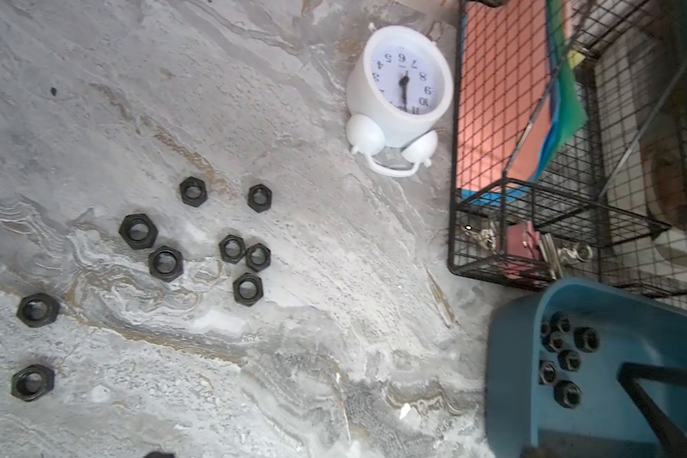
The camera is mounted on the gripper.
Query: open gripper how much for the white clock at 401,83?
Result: ~8.4 centimetres.
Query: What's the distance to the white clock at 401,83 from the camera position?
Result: ~31.4 centimetres.
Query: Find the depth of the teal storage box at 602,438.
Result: ~34.2 centimetres.
